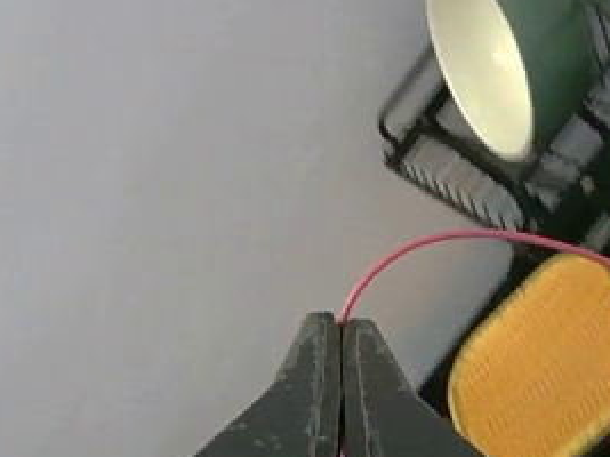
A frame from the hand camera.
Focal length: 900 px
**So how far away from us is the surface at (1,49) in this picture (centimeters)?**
69.5 centimeters.

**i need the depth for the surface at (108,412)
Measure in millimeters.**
828 millimeters.

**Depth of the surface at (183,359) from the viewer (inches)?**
32.7 inches.

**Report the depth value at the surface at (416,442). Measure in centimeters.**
8.8 centimeters.

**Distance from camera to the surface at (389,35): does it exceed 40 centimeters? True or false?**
True.

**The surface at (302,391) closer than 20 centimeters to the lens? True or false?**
True.

